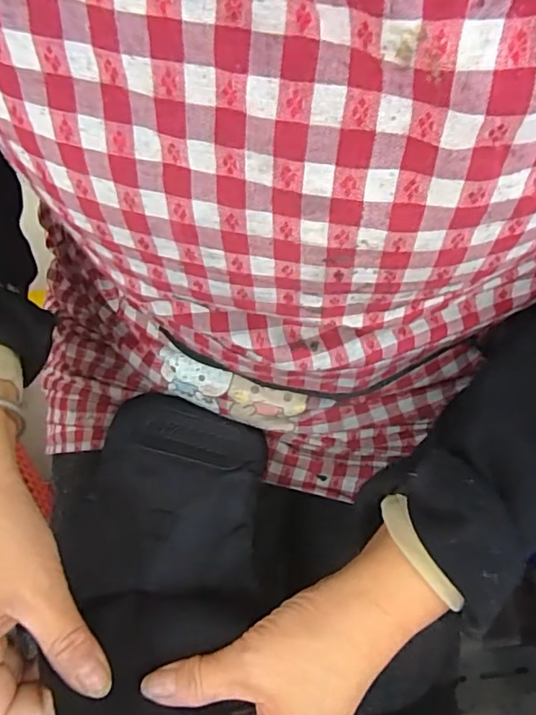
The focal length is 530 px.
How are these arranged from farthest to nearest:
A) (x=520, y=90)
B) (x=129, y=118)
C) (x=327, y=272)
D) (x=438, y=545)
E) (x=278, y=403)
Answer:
(x=278, y=403) → (x=438, y=545) → (x=327, y=272) → (x=129, y=118) → (x=520, y=90)

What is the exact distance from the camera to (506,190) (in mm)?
159

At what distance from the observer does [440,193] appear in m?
0.161

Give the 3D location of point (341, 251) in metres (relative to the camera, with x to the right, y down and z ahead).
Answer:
(0.024, -0.035, 0.184)

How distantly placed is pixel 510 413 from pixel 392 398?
107 mm

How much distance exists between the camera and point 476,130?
0.470 ft

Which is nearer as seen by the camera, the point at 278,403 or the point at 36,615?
the point at 36,615

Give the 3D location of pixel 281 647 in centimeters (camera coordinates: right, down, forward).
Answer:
(0.6, 13.3, 23.1)

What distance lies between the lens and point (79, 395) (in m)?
0.385

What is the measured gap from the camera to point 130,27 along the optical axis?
0.149 meters

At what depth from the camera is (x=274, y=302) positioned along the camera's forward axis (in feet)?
0.712

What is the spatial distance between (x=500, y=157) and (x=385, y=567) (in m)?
0.179

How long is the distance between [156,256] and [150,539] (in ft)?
0.645

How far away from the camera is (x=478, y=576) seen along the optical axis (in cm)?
22.9

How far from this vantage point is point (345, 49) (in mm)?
145

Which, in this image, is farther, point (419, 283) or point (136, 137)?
point (419, 283)

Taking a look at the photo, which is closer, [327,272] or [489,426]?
[327,272]

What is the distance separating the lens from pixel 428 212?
167 mm

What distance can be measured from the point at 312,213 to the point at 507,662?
1.060 meters

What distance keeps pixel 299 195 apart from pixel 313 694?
0.205 metres

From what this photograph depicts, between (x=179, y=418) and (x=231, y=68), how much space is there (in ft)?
0.797

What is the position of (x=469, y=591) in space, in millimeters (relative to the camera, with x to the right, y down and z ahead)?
(90, 105, 232)

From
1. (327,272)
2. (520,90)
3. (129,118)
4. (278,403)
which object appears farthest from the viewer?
(278,403)
